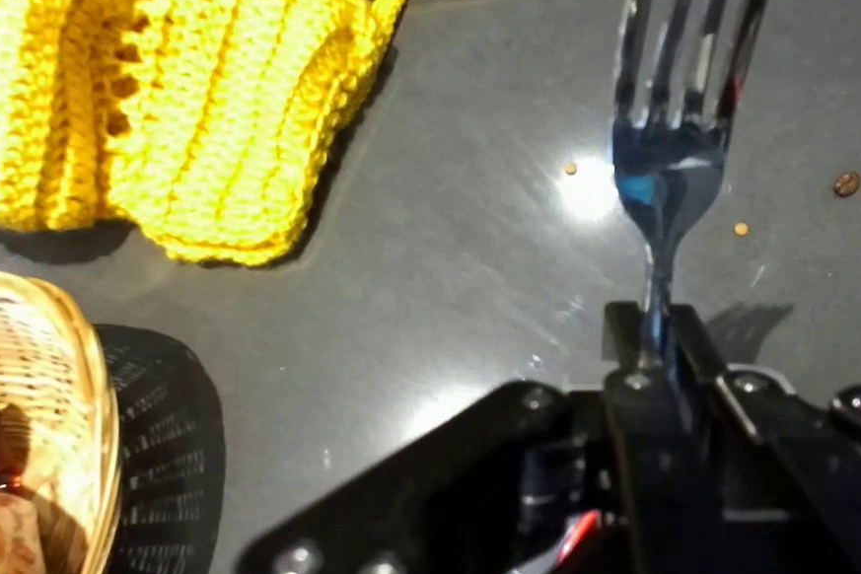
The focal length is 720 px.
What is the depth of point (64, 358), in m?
0.277
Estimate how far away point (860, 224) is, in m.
0.310
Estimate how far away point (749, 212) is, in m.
0.316
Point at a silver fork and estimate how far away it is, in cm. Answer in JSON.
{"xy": [667, 149], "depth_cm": 14.9}
